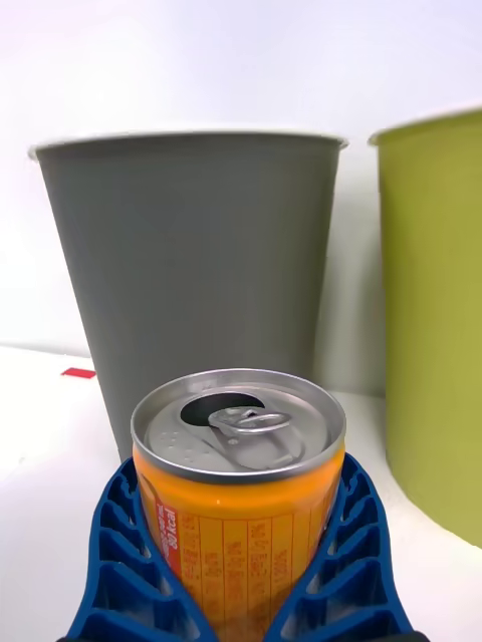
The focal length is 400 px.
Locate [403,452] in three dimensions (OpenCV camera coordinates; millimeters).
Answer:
(110, 88, 263)

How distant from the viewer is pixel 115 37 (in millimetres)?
374

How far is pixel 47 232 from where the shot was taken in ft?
1.591

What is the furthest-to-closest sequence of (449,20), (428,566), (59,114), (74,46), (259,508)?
1. (59,114)
2. (74,46)
3. (449,20)
4. (428,566)
5. (259,508)

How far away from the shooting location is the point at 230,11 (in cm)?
33.4

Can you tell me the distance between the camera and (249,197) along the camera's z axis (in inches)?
7.93

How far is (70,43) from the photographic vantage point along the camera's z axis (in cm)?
39.0

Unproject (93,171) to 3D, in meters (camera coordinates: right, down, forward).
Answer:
(-0.073, -0.076, 0.196)

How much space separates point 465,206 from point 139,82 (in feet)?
1.108

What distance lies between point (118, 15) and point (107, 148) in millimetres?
275

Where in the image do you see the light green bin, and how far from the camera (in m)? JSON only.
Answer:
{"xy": [433, 322], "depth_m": 0.210}

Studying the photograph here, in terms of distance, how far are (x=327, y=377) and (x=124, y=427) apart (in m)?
0.225

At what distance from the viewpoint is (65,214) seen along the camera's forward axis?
0.727ft

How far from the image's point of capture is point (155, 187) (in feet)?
0.633

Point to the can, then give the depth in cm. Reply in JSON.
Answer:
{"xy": [238, 483], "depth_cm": 9.0}

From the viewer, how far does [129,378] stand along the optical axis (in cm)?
25.2

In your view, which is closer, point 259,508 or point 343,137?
point 259,508

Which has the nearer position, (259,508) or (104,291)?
(259,508)

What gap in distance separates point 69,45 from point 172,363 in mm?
364
